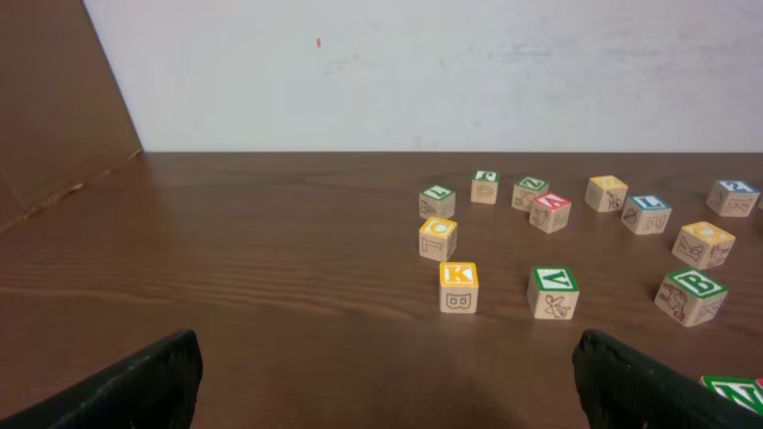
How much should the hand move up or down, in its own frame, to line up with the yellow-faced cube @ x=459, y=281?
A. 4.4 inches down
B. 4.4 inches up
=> A
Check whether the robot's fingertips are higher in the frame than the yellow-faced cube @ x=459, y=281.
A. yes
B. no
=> B
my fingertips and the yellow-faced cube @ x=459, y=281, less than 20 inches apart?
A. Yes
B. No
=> A
